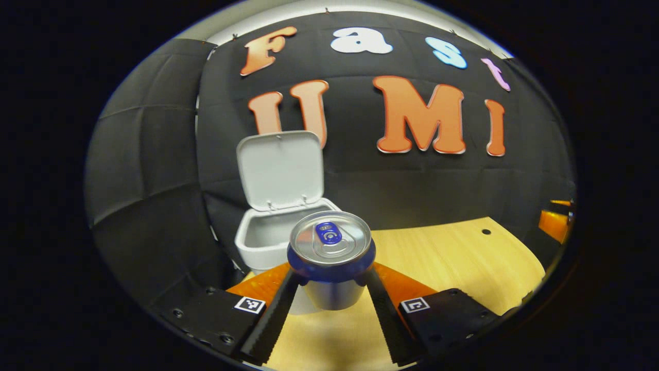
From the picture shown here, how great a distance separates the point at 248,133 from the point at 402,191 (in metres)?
0.659

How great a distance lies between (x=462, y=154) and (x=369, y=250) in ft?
1.996

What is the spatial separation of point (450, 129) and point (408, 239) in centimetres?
51.2

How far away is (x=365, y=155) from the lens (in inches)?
20.93

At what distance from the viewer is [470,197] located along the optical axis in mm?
493

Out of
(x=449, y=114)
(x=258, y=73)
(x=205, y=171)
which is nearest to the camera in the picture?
(x=449, y=114)

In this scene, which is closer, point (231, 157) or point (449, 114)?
point (449, 114)

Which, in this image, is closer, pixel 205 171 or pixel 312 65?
pixel 312 65

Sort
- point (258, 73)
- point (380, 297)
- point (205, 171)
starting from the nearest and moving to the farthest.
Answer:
point (380, 297), point (258, 73), point (205, 171)

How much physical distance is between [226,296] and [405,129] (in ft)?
1.897

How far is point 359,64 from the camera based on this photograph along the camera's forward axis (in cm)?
40.7

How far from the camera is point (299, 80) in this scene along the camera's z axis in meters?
0.468

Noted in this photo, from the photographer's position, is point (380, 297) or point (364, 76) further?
point (364, 76)

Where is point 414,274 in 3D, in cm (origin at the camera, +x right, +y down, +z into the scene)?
(28.3, 33.1, 42.4)

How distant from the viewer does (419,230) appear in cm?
62.7

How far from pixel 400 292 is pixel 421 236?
63.5 centimetres

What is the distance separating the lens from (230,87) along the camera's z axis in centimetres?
52.9

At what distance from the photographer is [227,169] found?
650mm

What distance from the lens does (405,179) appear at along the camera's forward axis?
538mm

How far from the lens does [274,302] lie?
71 mm

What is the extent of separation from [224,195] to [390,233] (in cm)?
80.2

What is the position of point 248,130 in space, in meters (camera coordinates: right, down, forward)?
(-0.333, -0.267, 0.584)

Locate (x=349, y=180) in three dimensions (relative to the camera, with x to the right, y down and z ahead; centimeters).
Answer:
(7.0, -2.7, 58.5)
